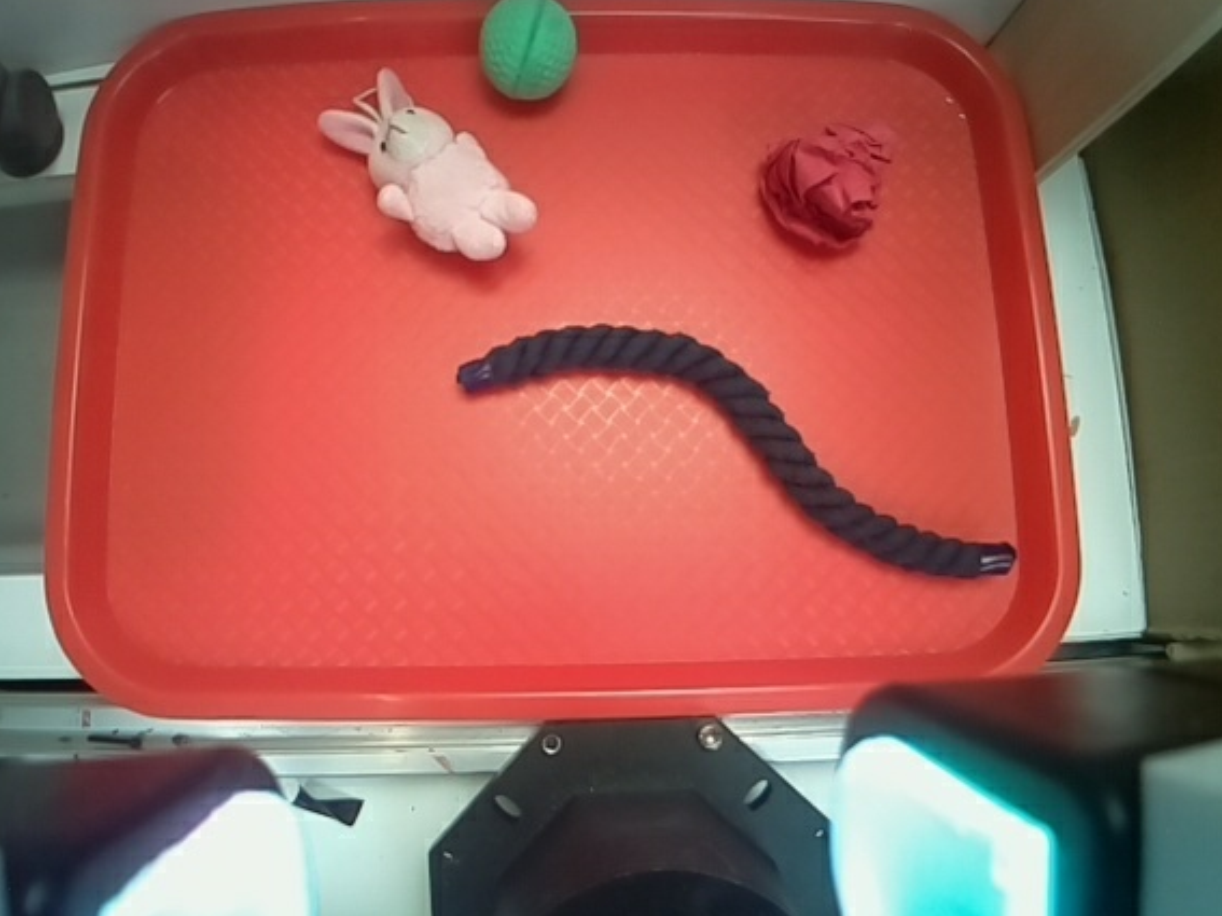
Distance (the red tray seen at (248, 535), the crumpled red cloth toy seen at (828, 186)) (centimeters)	26.2
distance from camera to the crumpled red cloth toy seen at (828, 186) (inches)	10.2
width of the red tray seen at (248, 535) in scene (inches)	10.1
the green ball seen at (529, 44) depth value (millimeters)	272
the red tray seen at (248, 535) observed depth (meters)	0.282
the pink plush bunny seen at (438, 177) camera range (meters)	0.264
